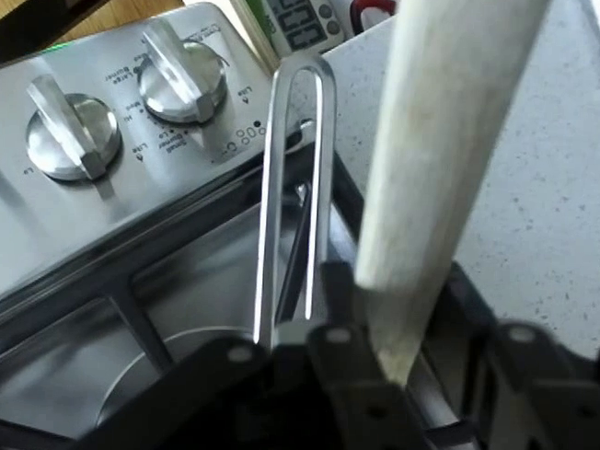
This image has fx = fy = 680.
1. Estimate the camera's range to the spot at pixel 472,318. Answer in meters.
Approx. 0.149 meters.
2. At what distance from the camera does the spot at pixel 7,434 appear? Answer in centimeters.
Approx. 32.9 centimeters.
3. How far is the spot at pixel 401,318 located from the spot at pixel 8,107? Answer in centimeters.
Approx. 30.6 centimeters.
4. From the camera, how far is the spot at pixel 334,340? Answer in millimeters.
Approx. 130 millimeters.
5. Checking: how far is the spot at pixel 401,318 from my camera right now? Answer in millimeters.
Approx. 157 millimeters.
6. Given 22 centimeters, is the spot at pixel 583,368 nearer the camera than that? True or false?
True.
